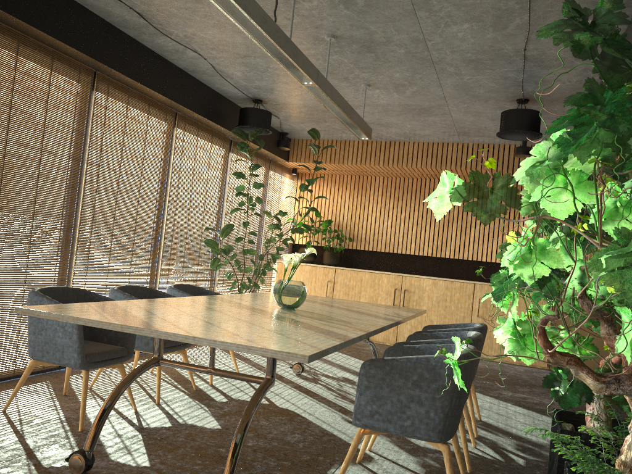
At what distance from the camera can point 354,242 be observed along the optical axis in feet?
34.6

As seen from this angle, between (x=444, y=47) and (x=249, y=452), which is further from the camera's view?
(x=444, y=47)

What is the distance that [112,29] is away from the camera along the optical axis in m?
5.46

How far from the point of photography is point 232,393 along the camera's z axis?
17.4 ft

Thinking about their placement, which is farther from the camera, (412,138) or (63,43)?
(412,138)

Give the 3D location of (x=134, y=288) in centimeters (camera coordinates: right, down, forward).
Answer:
(-176, 50, 531)

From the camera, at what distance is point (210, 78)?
22.5ft

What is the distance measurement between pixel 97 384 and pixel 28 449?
66.3 inches

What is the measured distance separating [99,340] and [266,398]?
165 centimetres

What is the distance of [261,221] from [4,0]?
5841 mm

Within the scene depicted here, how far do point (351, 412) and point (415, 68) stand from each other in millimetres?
3569

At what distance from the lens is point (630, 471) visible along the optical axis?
1343mm

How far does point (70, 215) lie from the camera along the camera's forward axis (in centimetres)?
546

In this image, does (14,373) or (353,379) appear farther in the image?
(353,379)

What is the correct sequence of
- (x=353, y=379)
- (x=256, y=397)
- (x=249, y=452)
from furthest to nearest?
(x=353, y=379) > (x=249, y=452) > (x=256, y=397)

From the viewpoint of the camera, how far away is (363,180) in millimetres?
10631

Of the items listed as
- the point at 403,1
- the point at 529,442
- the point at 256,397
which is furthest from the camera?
the point at 529,442

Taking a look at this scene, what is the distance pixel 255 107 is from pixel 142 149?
5.64 ft

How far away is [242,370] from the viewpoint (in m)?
6.36

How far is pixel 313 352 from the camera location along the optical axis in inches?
105

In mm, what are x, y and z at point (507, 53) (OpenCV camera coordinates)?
(1812, -1736, 5174)

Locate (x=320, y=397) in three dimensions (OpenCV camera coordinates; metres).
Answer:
(0.05, 1.61, 5.51)

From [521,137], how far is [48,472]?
571cm
